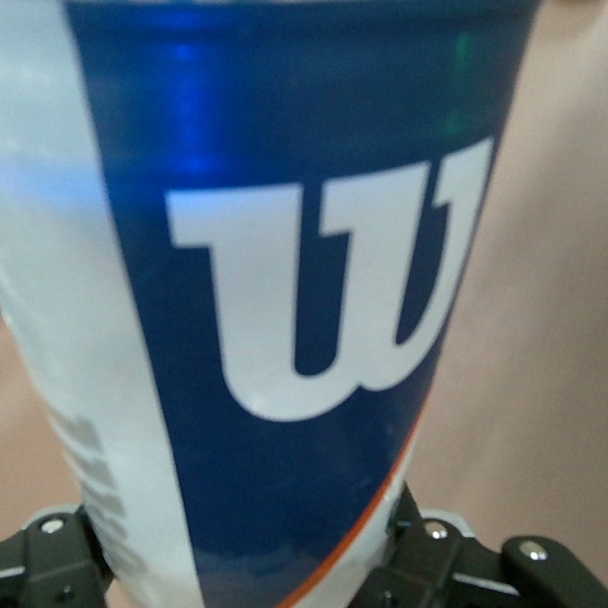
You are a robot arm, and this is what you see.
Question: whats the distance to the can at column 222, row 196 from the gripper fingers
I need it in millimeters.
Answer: 143

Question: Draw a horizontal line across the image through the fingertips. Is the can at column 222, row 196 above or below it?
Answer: above

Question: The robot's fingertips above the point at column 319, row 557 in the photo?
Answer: yes

